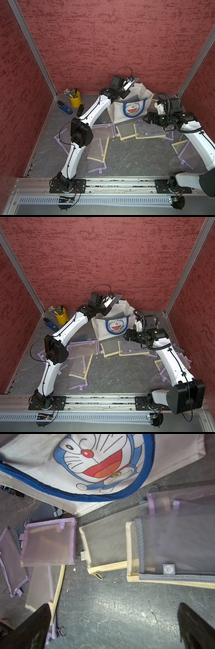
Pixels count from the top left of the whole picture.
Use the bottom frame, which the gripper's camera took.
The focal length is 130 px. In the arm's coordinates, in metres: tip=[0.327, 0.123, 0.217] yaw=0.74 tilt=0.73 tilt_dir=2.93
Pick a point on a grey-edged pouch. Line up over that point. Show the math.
Grey-edged pouch: pixel (212, 547)
Spot straight below the gripper: (157, 574)
Error right in the picture ≈ 0.093 m
Error up in the picture ≈ 0.047 m
Picture right, in the arm's axes = (cos(yaw), sin(yaw)) = (cos(0.74), sin(0.74)) = (0.738, 0.674)
Picture up, in the arm's axes = (-sin(yaw), cos(yaw)) = (-0.674, 0.738)
Move = error right · picture right + error up · picture up = 0.093 · (0.738, 0.674) + 0.047 · (-0.674, 0.738) = (0.037, 0.097) m
Goal = tip + move = (0.327, 0.123) + (0.037, 0.097) = (0.364, 0.220) m
Length of the move = √(0.037² + 0.097²) = 0.104 m
Lined up before the move (within 0.02 m)? 0.104 ≥ 0.02, so no
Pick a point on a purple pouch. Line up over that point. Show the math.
Purple pouch: pixel (48, 541)
Spot straight below the gripper: (157, 574)
Error right in the picture ≈ -0.307 m
Error up in the picture ≈ 0.068 m
Picture right, in the arm's axes = (cos(yaw), sin(yaw)) = (cos(0.74), sin(0.74)) = (0.738, 0.674)
Picture up, in the arm's axes = (-sin(yaw), cos(yaw)) = (-0.674, 0.738)
Move = error right · picture right + error up · picture up = -0.307 · (0.738, 0.674) + 0.068 · (-0.674, 0.738) = (-0.272, -0.157) m
Goal = tip + move = (0.327, 0.123) + (-0.272, -0.157) = (0.055, -0.034) m
Length of the move = √((-0.272)² + (-0.157)²) = 0.314 m
Lined up before the move (within 0.02 m)? 0.314 ≥ 0.02, so no
